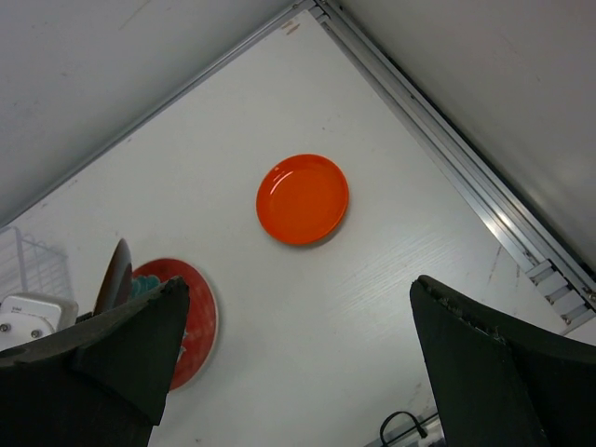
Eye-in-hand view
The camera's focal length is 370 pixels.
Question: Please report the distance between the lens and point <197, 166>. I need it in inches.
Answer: 26.7 in

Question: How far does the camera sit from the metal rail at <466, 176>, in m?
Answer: 0.545 m

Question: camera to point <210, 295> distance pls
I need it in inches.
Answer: 23.0 in

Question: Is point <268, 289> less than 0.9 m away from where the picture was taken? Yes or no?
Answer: Yes

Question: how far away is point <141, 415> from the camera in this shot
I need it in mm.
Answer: 104 mm

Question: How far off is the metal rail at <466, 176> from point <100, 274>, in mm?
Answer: 657 mm

